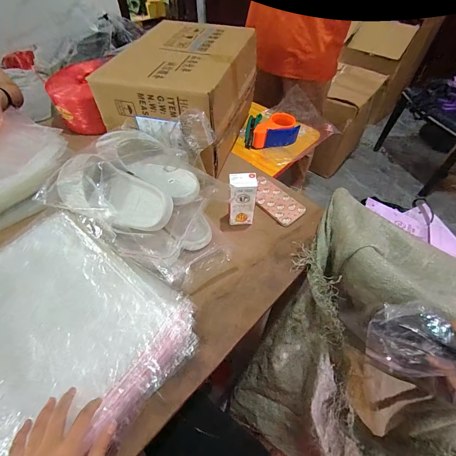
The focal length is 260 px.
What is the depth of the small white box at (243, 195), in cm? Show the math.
Edge pixels: (243, 173), (243, 225)
Physical size ≈ 11.6 cm
Apparent size = 225 − 173 = 52 px
Depth = focal length × physical size ÷ apparent size = 260 × 11.6 ÷ 52 = 58.0 cm
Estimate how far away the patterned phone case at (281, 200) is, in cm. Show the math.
Edge pixels: (257, 177), (305, 213)
Physical size ≈ 15.1 cm
Apparent size = √((305 − 257)² + (213 − 177)²) = 60 px
Depth = focal length × physical size ÷ apparent size = 260 × 15.1 ÷ 60 = 65.4 cm
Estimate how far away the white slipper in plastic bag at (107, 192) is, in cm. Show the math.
Edge pixels: (58, 172), (171, 216)
Physical size ≈ 22.9 cm
Apparent size = √((171 − 58)² + (216 − 172)²) = 121 px
Depth = focal length × physical size ÷ apparent size = 260 × 22.9 ÷ 121 = 49.2 cm
